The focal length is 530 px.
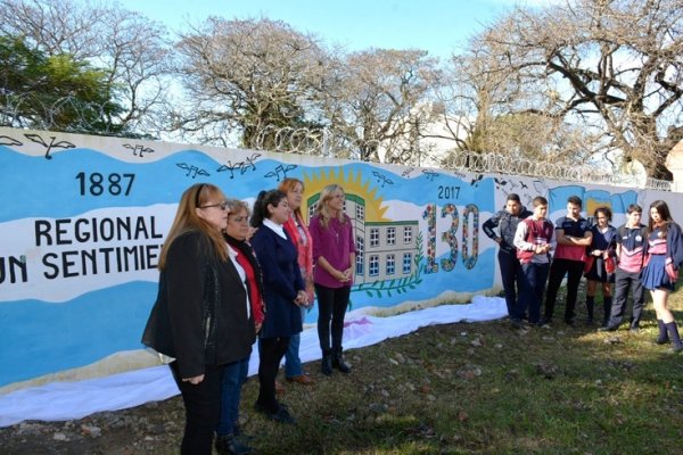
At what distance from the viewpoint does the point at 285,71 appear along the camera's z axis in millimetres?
23500

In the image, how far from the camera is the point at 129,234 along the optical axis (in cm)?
472

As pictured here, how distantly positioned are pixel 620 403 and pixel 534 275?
2.60 meters

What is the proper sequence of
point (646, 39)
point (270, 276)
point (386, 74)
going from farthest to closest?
point (386, 74) → point (646, 39) → point (270, 276)

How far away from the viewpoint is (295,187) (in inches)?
170

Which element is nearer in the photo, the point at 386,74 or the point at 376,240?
the point at 376,240

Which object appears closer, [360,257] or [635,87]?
[360,257]

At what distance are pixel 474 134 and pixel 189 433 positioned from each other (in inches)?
1010

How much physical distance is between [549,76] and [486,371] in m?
15.3

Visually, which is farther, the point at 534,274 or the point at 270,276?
the point at 534,274

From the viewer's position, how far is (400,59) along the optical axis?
95.7 ft

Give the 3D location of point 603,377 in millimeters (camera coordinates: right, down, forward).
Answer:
(2640, 1506, 5301)

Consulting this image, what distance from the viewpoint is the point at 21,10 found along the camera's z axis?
1977 cm

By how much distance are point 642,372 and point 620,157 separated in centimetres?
1507

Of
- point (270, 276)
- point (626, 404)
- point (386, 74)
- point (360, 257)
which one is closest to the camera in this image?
point (270, 276)

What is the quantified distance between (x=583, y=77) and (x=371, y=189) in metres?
15.3

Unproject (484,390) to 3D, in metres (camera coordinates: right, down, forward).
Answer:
(1.31, 1.49, 4.82)

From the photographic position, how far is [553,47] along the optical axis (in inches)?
653

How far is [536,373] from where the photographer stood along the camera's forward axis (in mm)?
5309

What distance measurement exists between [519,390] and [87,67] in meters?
17.1

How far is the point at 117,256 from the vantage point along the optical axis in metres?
4.65

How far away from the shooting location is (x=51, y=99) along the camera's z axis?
5.20 metres

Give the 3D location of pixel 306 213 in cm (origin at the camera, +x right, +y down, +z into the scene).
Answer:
(-41, -17, 624)
